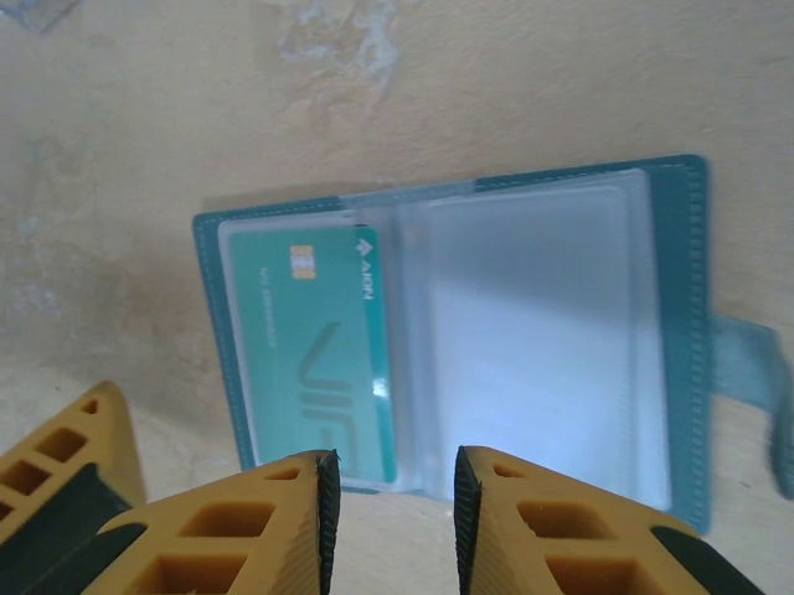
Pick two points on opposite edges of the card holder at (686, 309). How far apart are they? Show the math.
Physical size ~ 16.1 cm
Opposite edges: (222, 369), (713, 343)
Size in pixels = sqrt((713 - 222)**2 + (369 - 343)**2) = 492 px
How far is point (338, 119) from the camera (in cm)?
15.5
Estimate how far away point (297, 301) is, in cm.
16.1
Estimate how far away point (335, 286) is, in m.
0.154
